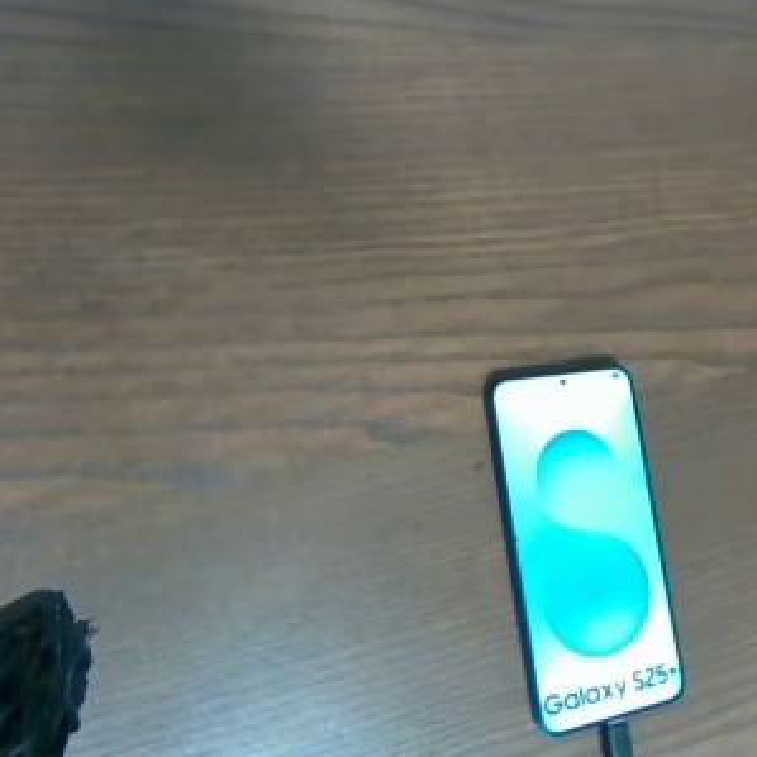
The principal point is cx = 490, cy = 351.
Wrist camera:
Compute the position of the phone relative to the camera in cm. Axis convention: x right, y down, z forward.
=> (3.3, 2.7, 38.3)
